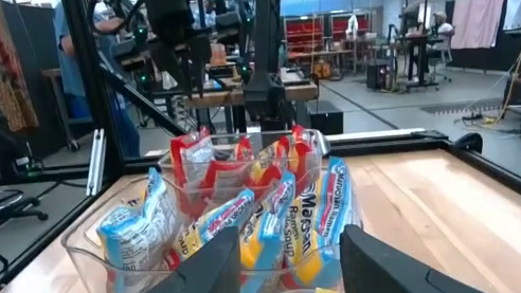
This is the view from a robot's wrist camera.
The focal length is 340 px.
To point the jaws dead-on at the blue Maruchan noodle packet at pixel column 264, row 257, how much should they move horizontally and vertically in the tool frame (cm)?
You'd go 1 centimetre left and 9 centimetres down.
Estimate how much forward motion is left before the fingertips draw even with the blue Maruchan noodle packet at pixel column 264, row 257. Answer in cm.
The blue Maruchan noodle packet at pixel column 264, row 257 is 15 centimetres ahead.
